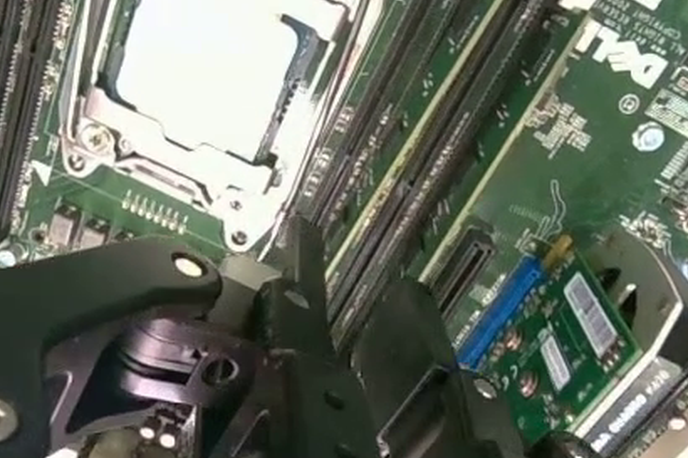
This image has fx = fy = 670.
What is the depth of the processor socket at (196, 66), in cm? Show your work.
Physical size ≈ 7.8 cm
Opposite edges: (75, 47), (345, 91)
Size in the image = √((345 − 75)² + (91 − 47)²) = 274 px
Distance = focal length × physical size / size in the image = 670 × 7.8 / 274 = 19.1 cm
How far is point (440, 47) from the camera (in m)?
0.18
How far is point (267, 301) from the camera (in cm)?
11.6
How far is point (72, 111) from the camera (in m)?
0.20
